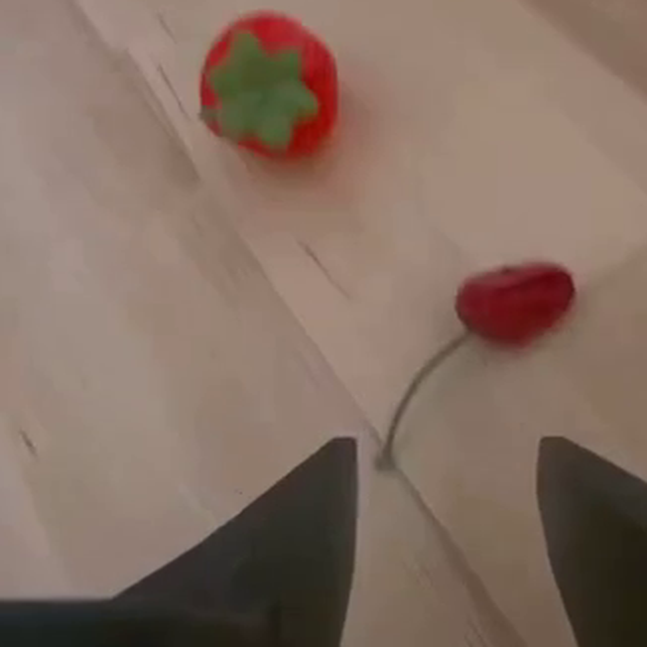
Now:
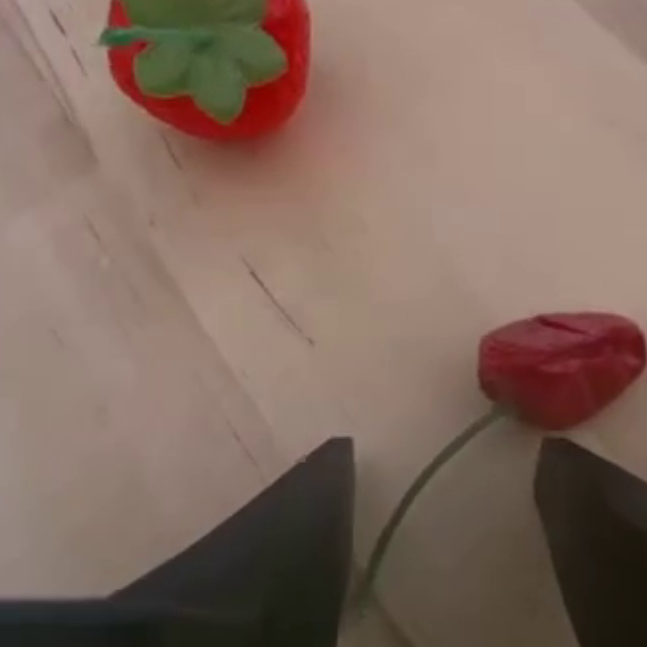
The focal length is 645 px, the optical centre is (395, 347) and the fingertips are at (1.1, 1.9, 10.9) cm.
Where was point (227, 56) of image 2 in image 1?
[278, 107]
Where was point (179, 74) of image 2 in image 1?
[247, 124]
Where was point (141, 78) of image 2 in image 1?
[224, 129]
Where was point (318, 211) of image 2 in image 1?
[354, 202]
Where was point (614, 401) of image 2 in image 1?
[554, 324]
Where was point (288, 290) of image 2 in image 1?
[334, 262]
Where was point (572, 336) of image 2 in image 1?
[517, 277]
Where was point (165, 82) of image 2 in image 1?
[239, 131]
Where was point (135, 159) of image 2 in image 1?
[226, 176]
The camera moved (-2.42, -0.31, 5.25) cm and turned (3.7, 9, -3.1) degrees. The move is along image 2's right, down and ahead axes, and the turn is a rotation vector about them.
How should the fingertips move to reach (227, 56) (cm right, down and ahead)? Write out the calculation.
Same point in image 1: (278, 107)
Lens distortion: small
Without the rotation = (278, 107) rotated by (-3.7, -9, 3.1) degrees = (186, 136)
Disparity in y = 136 - 56 = 80 px
Pixels from centre = 136 - 347 = -211 px
Depth = (focal length * move down - pixels from centre * move ahead) / disparity = (645 * (-0.31) - (-211) * 5.25) / 80 = (-199.95 - (-1107.75)) / 80 = 907.8 / 80 = 11.3 cm
Right of the camera = (x - centre x) * depth / focal length = (227 - 395) * 11.3 / 645 = -2.9 cm
Down from the camera = (y - centre y) * depth / focal length = (56 - 347) * 11.3 / 645 = -5.1 cm
Offset = (right, down, depth) - fingertips = (-2.9, -5.1, 11.3) - (1.1, 1.9, 10.9) = (-4.0, -7.0, 0.4) cm
Between the fingers? no
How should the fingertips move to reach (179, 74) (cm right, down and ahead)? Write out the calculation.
Same point in image 1: (247, 124)
Lens distortion: small
Without the rotation = (247, 124) rotated by (-3.7, -9, 3.1) degrees = (152, 150)
Disparity in y = 150 - 74 = 76 px
Pixels from centre = 150 - 347 = -197 px
Depth = (focal length * move down - pixels from centre * move ahead) / disparity = (645 * (-0.31) - (-197) * 5.25) / 76 = (-199.95 - (-1034.25)) / 76 = 834.3 / 76 = 11.0 cm
Right of the camera = (x - centre x) * depth / focal length = (179 - 395) * 11.0 / 645 = -3.7 cm
Down from the camera = (y - centre y) * depth / focal length = (74 - 347) * 11.0 / 645 = -4.7 cm
Offset = (right, down, depth) - fingertips = (-3.7, -4.7, 11.0) - (1.1, 1.9, 10.9) = (-4.8, -6.6, 0.1) cm
Between the fingers? no
